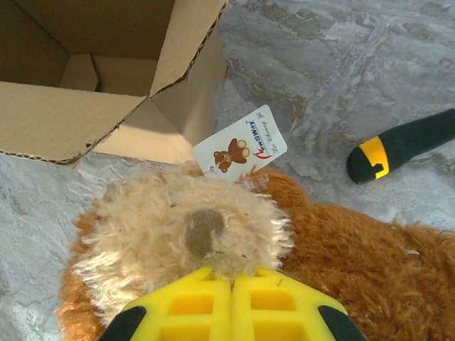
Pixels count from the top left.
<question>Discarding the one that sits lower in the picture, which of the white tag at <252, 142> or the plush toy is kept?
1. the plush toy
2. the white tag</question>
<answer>2</answer>
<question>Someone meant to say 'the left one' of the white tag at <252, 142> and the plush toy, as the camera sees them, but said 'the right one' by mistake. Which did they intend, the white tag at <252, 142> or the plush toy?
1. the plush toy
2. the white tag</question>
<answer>1</answer>
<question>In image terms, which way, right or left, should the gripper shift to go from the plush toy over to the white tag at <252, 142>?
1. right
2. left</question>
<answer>1</answer>
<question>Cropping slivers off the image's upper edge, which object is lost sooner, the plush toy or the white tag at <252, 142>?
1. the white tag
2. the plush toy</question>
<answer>1</answer>
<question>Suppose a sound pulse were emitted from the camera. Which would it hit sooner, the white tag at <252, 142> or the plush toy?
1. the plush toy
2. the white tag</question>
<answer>1</answer>
